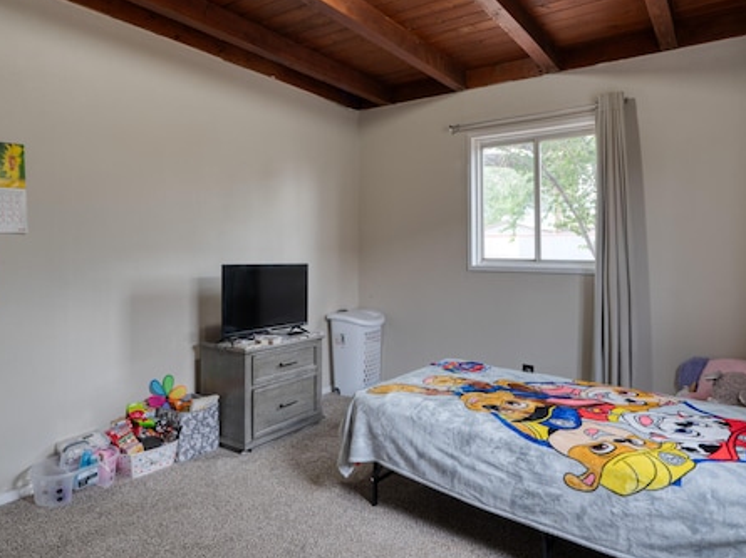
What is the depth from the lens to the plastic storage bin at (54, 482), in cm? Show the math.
Edge pixels: (51, 457), (51, 507)
True size across the view ≈ 23.9 cm
Size in pixels = 507 - 457 = 50 px
Focal length ≈ 490 px
Distance = focal length * true size / size in pixels = 490 * 23.9 / 50 = 234.2 cm
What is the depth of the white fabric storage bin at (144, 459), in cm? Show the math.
Edge pixels: (117, 469), (176, 453)
True size across the view ≈ 34.4 cm
Size in pixels = sqrt((176 - 117)^2 + (469 - 453)^2) = 61 px
Distance = focal length * true size / size in pixels = 490 * 34.4 / 61 = 276.3 cm
